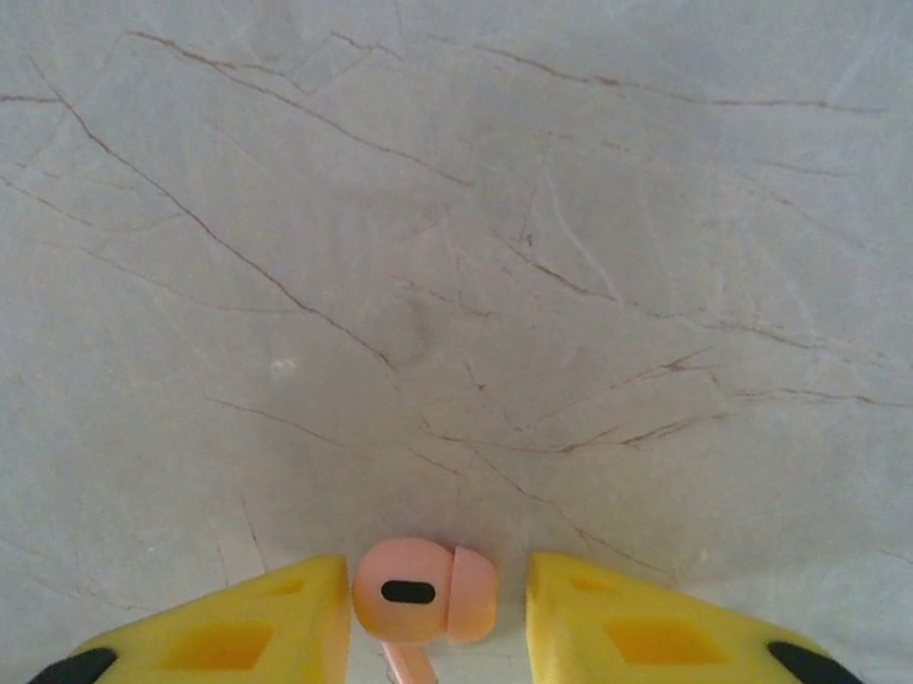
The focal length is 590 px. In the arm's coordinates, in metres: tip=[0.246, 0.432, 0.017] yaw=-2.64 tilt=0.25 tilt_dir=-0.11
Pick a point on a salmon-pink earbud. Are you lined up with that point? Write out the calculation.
Salmon-pink earbud: pixel (421, 593)
Where the gripper would land: (434, 584)
Offset right in the picture ≈ 0.000 m
Offset up in the picture ≈ 0.006 m
Picture right, in the arm's axes = (cos(yaw), sin(yaw)) = (cos(-2.64), sin(-2.64)) = (-0.877, -0.481)
Picture up, in the arm's axes = (-sin(yaw), cos(yaw)) = (0.481, -0.877)
Move = offset right · picture right + offset up · picture up = 0.000 · (-0.877, -0.481) + 0.006 · (0.481, -0.877) = (0.003, -0.005) m
Goal = tip + move = (0.246, 0.432) + (0.003, -0.005) = (0.249, 0.427) m
Distance to move = √(0.003² + (-0.005)²) = 0.006 m
Lined up (within 0.02 m)? 0.006 < 0.02, so yes
